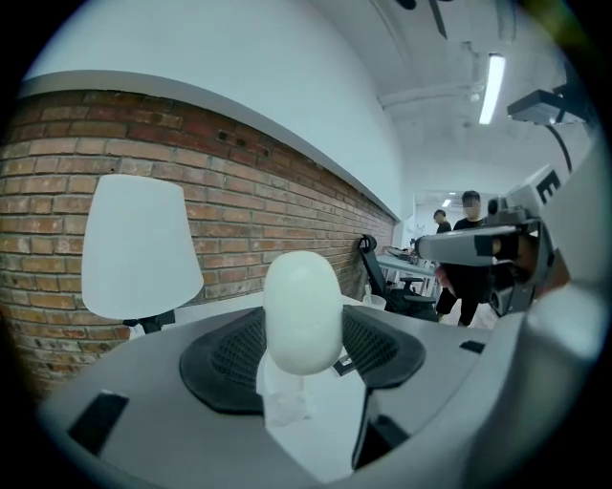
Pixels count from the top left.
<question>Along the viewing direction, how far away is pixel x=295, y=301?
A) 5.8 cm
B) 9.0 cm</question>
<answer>B)</answer>
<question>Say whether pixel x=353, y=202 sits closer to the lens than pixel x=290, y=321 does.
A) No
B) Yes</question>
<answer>A)</answer>
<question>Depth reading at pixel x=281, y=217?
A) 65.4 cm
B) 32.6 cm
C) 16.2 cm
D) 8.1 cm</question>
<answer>A)</answer>
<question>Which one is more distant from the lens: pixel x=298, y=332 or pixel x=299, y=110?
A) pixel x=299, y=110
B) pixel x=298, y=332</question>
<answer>A)</answer>
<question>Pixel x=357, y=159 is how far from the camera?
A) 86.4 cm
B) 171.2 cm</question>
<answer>A)</answer>
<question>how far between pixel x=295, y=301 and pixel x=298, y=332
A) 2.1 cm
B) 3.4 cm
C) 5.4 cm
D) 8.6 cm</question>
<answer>A)</answer>
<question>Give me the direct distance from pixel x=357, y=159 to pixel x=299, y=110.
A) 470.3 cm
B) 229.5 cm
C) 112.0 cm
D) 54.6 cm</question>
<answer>D)</answer>
